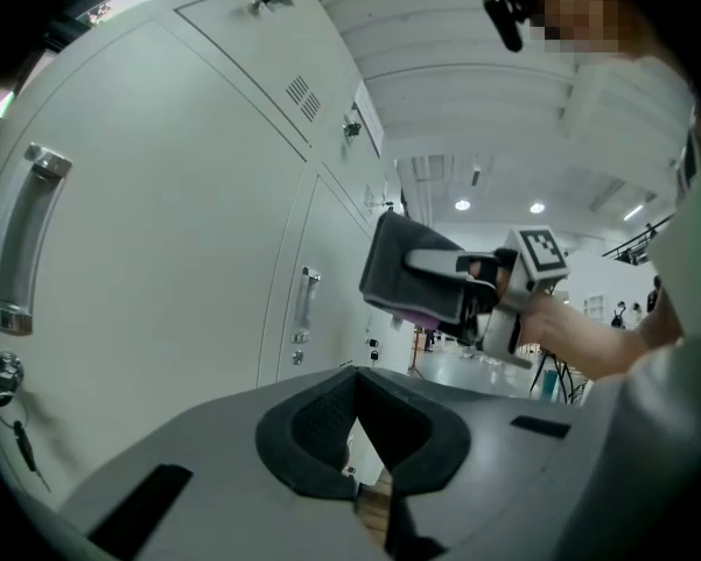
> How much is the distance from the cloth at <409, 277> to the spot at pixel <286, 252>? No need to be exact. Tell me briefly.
The straight-line distance between the cloth at <409, 277> and the spot at pixel <286, 252> is 0.15 m.
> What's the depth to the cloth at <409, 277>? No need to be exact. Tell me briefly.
From the viewpoint of this photo, the cloth at <409, 277> is 0.21 m away.
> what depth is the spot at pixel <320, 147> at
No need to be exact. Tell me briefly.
Looking through the camera, the spot at pixel <320, 147> is about 0.25 m away.
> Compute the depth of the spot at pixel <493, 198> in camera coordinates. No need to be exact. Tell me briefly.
From where the picture was taken, the spot at pixel <493, 198> is about 4.28 m away.
